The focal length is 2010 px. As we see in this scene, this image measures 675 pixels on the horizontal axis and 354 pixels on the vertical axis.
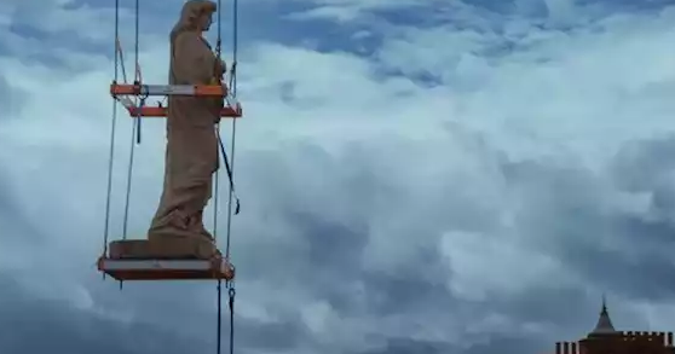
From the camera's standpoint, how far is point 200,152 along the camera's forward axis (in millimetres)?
38087

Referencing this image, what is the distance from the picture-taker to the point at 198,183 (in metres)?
37.6

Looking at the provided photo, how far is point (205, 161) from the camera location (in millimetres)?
38016

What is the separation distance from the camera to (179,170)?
37.8 metres

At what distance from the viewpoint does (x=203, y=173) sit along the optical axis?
124 ft

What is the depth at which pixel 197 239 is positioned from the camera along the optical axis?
37349 mm
